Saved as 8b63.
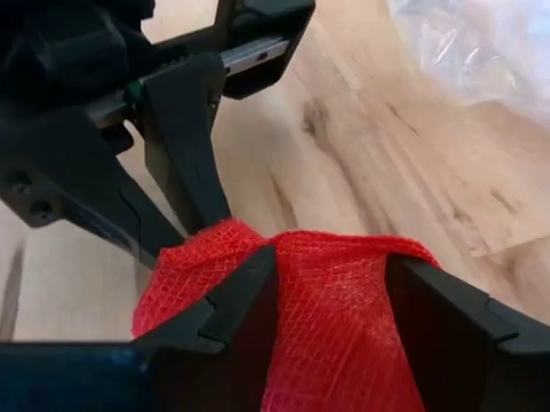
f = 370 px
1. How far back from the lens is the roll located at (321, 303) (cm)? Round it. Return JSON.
{"result_cm": 10}
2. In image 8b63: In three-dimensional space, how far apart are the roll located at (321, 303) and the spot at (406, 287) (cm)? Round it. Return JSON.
{"result_cm": 2}
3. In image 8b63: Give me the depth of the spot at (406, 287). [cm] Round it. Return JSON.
{"result_cm": 9}
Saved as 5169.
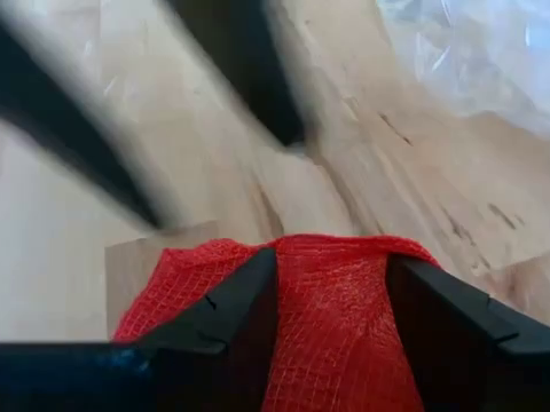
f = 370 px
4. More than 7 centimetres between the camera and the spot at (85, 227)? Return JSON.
{"result": true}
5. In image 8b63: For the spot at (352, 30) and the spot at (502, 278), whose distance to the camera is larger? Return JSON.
{"result": "spot at (352, 30)"}
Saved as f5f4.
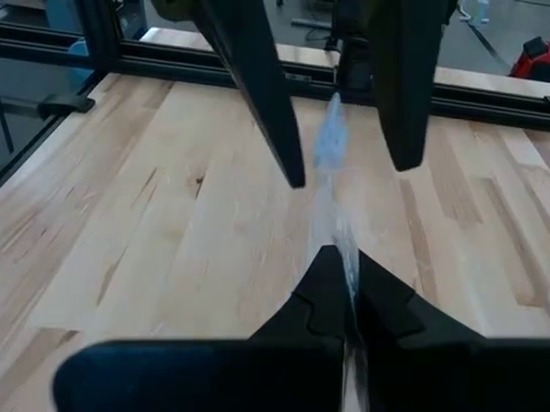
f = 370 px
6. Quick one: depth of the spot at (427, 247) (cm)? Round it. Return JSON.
{"result_cm": 36}
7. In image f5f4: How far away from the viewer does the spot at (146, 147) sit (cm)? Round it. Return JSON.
{"result_cm": 44}
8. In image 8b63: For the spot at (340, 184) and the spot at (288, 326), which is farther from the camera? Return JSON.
{"result": "spot at (340, 184)"}
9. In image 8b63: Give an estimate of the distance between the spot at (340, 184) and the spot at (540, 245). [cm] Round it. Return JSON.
{"result_cm": 8}
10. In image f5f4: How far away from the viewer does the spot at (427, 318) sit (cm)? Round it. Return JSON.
{"result_cm": 6}
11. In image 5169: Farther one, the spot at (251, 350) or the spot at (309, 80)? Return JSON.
{"result": "spot at (309, 80)"}
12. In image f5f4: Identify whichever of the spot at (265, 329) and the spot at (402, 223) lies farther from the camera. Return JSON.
{"result": "spot at (402, 223)"}
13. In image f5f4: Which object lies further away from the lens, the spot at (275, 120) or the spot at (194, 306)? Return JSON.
{"result": "spot at (194, 306)"}
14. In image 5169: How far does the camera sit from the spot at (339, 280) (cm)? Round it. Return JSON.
{"result_cm": 11}
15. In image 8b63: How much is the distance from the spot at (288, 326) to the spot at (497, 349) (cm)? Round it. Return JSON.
{"result_cm": 5}
